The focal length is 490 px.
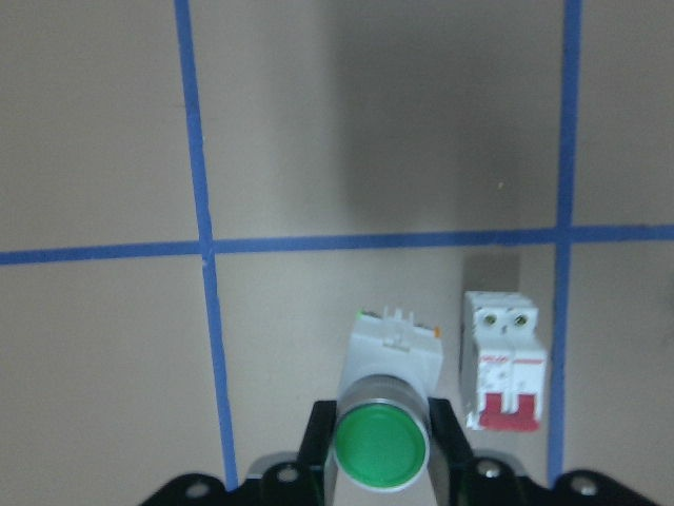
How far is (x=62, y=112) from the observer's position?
13.04 inches

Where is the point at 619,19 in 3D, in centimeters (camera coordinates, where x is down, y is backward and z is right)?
(-13.7, -28.7, 16.4)

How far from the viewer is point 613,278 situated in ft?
1.040

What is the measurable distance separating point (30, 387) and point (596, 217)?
0.429 m

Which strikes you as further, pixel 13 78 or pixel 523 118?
pixel 13 78

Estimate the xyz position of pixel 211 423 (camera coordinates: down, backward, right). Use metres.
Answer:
(0.130, -0.365, -0.099)

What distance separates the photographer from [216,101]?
1.049 feet

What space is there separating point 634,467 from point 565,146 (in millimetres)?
231

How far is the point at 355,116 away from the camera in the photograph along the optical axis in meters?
0.313

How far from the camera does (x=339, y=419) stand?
140mm

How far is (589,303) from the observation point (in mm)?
322

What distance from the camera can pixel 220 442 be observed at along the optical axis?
368 mm

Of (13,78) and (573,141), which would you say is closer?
(573,141)

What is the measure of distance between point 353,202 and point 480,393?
14.2cm

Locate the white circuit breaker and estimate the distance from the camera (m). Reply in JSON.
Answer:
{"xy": [507, 365], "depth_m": 0.265}

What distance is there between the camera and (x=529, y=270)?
321 millimetres

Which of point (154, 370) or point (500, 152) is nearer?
point (500, 152)

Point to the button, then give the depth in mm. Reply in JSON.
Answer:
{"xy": [395, 353], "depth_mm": 165}

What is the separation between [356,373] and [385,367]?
0.033 feet
